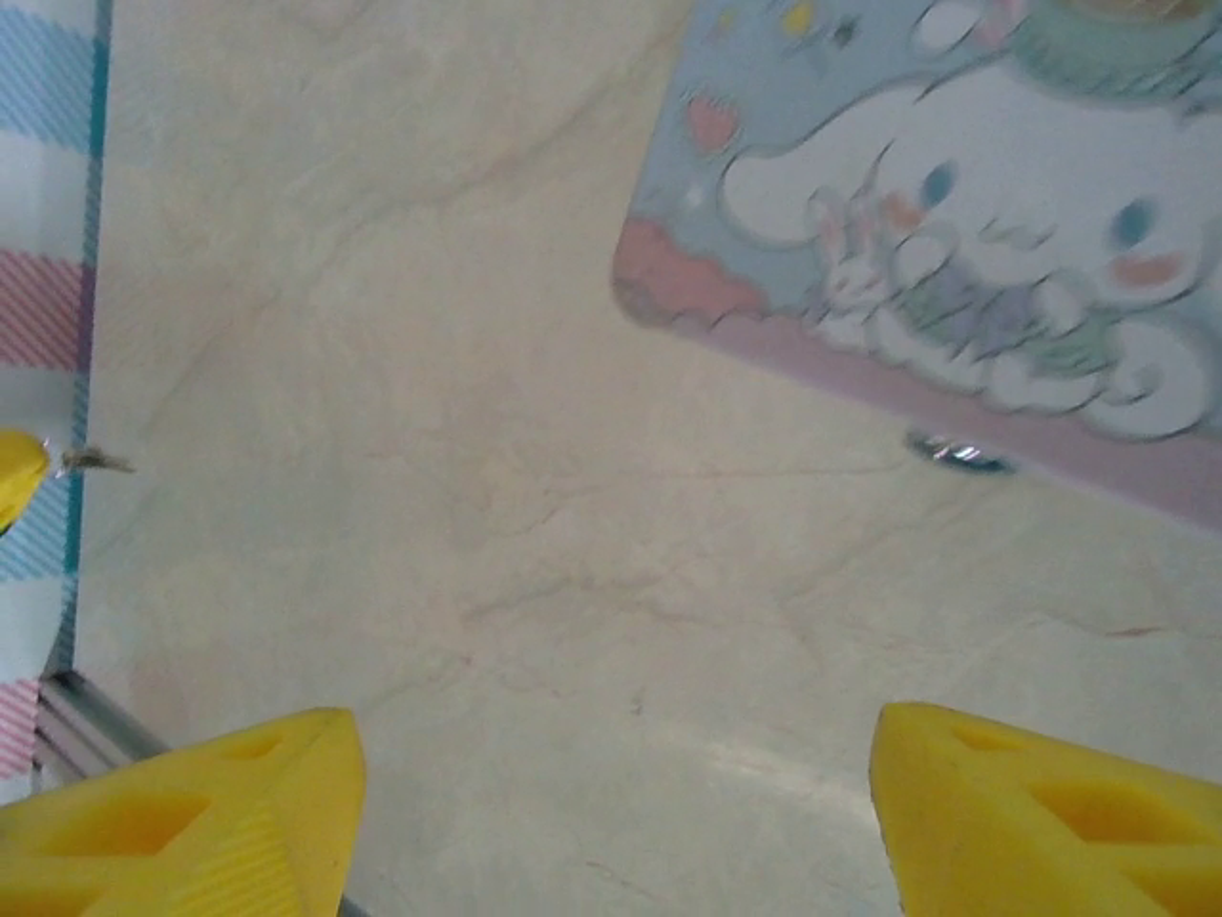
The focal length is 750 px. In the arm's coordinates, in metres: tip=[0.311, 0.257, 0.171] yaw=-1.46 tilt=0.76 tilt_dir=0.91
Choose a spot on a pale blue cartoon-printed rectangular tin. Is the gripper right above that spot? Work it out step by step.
Pale blue cartoon-printed rectangular tin: at (940, 209)
Going straight down, the gripper lands at: (911, 593)
Gap right in the image ≈ 0.026 m
Gap up in the image ≈ 0.087 m
Image right, in the arm's axes = (cos(yaw), sin(yaw)) = (cos(-1.46), sin(-1.46)) = (0.111, -0.994)
Image up, in the arm's axes = (-sin(yaw), cos(yaw)) = (0.994, 0.111)
Move = gap right × image right + gap up × image up = 0.026 × (0.111, -0.994) + 0.087 × (0.994, 0.111) = (0.089, -0.016) m
Goal = tip + move = (0.311, 0.257) + (0.089, -0.016) = (0.400, 0.241) m
Length of the move = √(0.089² + (-0.016)²) = 0.090 m
Lined up (within 0.02 m)? 0.090 ≥ 0.02, so no
